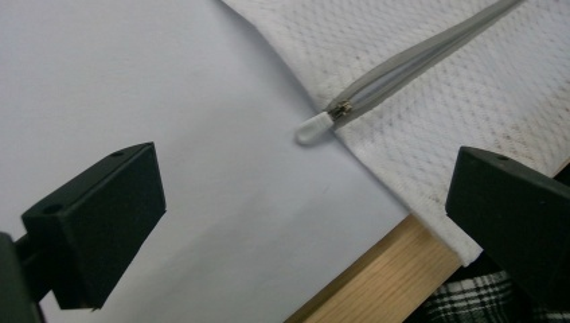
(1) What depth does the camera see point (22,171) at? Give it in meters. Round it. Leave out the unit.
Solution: 0.14
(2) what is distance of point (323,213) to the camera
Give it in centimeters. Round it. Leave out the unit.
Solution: 14
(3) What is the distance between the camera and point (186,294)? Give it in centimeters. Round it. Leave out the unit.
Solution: 13
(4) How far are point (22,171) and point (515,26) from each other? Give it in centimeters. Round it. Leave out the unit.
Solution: 30
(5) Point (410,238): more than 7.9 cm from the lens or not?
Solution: yes
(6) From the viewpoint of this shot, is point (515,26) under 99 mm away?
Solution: no
